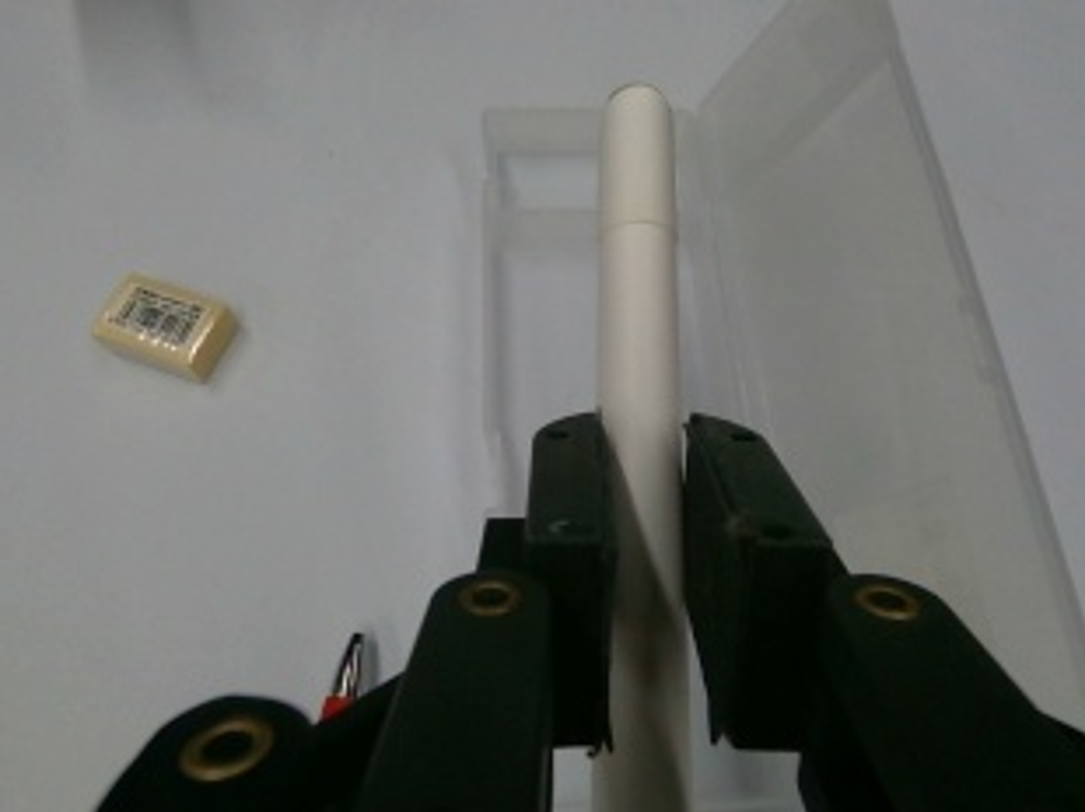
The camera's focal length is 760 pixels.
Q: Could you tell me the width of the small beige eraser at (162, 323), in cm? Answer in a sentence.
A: To fit around the small beige eraser at (162, 323), the fingers should spread 2.4 cm.
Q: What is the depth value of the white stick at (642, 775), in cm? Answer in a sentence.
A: Relative to the camera, the white stick at (642, 775) sits at a depth of 8.2 cm.
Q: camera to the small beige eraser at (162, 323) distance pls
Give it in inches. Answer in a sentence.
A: In camera coordinates, the small beige eraser at (162, 323) has a depth of 8.7 in.
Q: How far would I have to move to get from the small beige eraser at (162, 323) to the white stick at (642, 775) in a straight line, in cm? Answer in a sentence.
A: Going straight from the small beige eraser at (162, 323) to the white stick at (642, 775) covers 19.8 cm.
